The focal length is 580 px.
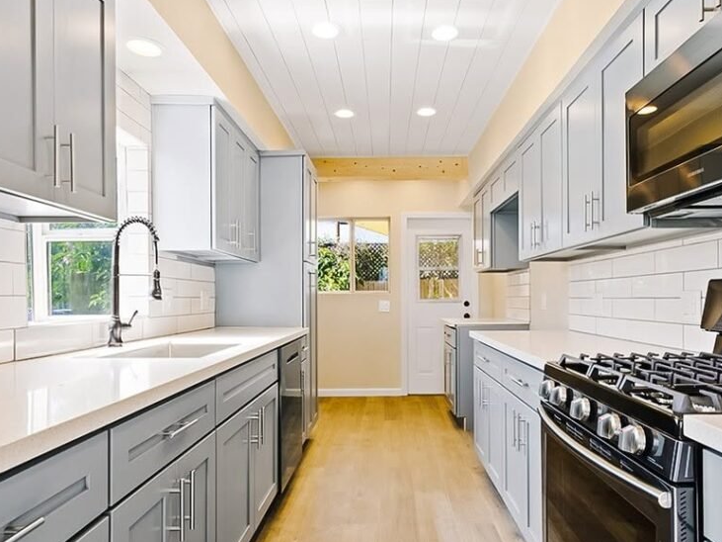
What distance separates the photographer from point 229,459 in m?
2.15

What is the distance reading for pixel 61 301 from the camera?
2572 millimetres

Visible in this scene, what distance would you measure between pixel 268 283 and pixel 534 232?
184 cm

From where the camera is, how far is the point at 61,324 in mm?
2233

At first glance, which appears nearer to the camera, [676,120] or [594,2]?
[676,120]

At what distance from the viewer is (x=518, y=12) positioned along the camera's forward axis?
2.95 m

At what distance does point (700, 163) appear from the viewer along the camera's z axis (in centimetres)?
142

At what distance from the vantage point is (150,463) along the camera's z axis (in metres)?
1.42

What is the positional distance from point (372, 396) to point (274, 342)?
375 cm

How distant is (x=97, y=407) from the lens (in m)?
1.13

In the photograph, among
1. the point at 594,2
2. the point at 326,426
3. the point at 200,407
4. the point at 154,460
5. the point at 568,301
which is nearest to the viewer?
the point at 154,460

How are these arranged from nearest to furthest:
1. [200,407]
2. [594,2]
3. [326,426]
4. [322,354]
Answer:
[200,407] → [594,2] → [326,426] → [322,354]

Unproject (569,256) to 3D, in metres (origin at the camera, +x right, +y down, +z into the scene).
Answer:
(1.20, -0.08, 3.29)

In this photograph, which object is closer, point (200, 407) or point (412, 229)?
point (200, 407)

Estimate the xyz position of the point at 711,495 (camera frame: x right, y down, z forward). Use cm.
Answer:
(61, 39, 98)

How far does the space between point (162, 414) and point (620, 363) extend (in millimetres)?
1270

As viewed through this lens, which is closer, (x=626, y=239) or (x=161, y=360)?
(x=161, y=360)

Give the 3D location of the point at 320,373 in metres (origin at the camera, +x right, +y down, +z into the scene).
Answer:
(-0.45, 1.15, 6.44)

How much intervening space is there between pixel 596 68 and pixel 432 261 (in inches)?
167

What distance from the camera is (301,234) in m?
4.10

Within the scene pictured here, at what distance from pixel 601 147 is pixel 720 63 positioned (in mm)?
956

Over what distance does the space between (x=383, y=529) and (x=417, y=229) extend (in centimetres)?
417

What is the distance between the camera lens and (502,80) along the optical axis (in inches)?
152
